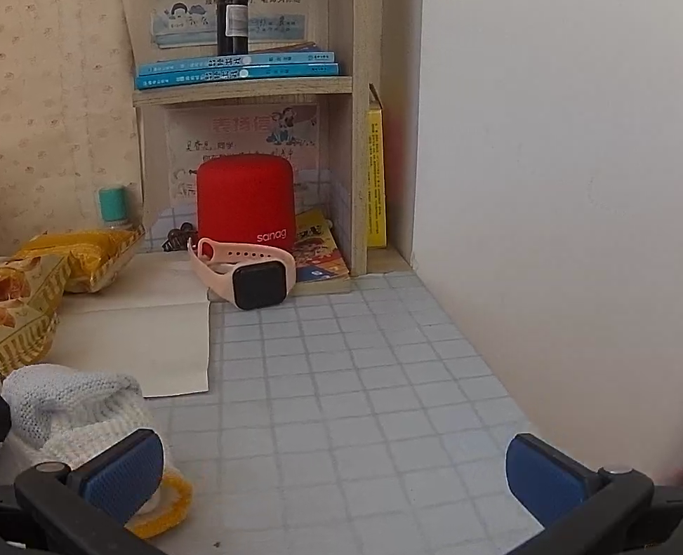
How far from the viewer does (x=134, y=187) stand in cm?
49.3

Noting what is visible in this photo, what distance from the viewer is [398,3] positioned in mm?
390

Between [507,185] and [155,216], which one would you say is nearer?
[507,185]

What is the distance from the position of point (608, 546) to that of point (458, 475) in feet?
0.498

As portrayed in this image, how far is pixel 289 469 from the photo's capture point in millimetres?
214

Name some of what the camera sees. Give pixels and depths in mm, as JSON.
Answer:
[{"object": "stray glove", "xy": [78, 408], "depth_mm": 169}, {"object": "bare tiled desk", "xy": [373, 386], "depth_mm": 273}]

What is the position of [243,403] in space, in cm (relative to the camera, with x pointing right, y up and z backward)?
(-5.0, -6.4, -25.9)

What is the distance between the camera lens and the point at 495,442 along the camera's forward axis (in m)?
0.228

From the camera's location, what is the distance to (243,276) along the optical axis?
347 millimetres

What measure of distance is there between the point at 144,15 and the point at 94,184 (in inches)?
6.98

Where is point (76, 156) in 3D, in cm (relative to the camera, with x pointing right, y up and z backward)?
(-26.4, 12.5, -46.9)

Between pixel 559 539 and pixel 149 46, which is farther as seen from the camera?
pixel 149 46

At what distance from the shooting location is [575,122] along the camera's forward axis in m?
0.362

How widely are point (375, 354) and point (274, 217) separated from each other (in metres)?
0.145

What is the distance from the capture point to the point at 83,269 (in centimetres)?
35.5

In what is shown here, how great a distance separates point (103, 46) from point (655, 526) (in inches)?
20.76

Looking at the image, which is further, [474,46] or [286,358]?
[474,46]

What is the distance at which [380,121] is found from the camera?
40.5cm
